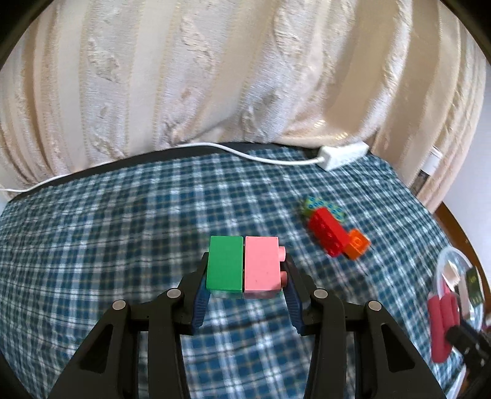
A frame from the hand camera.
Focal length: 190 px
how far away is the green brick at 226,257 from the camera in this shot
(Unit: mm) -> 101
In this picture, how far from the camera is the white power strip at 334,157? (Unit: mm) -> 346
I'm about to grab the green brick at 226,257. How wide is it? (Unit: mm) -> 19
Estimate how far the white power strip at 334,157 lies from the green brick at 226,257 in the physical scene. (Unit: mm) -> 337
